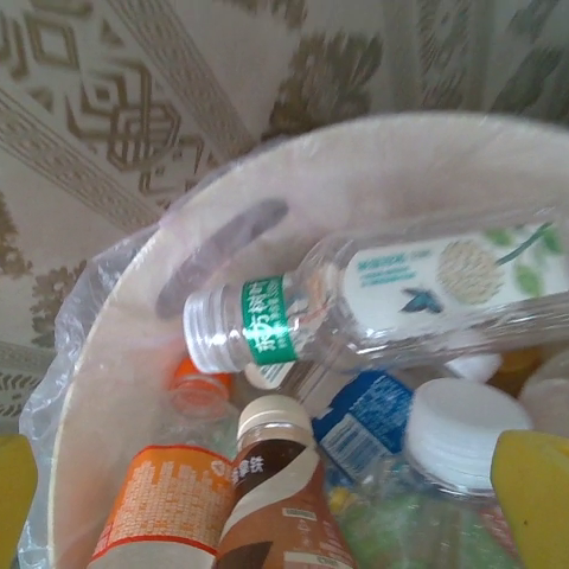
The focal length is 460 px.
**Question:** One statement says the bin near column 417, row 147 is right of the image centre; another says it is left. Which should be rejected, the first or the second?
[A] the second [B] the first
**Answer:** A

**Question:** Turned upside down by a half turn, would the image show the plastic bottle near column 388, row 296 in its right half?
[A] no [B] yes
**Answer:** A

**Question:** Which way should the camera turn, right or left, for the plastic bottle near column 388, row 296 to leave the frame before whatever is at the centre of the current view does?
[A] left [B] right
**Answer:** A

